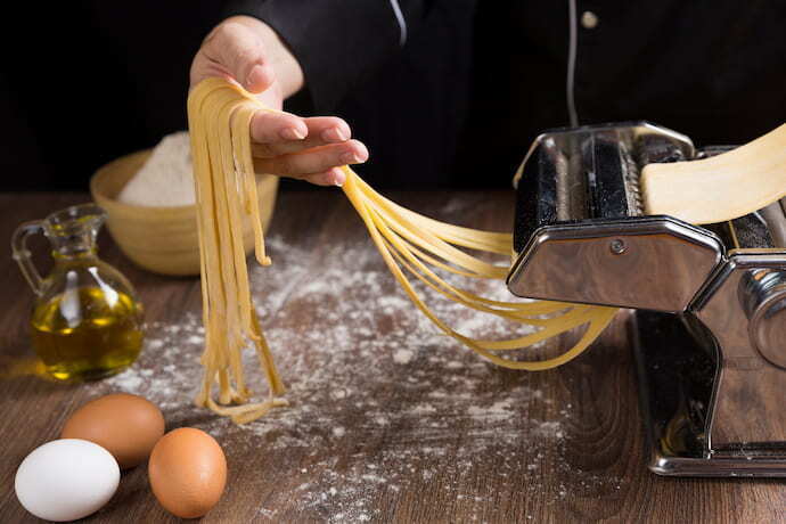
What's the real length of the wooden bowl at pixel (163,224), longest dimension? Reply in plain English.
=> My estimate is 4.9 inches.
Tell me the distance from the viewpoint to the white egg at pixel (66,480). Reply in plain English.
=> Looks like 28.2 inches.
Estimate the brown egg at pixel (119,426)'s real width, not how big it looks in the image. Reply in plain English.
=> Just about 1.7 inches.
Tell me which of the wooden bowl at pixel (163,224) and the brown egg at pixel (119,426) sits nearer to the lens. Reply in plain English.
=> The brown egg is closer to the camera.
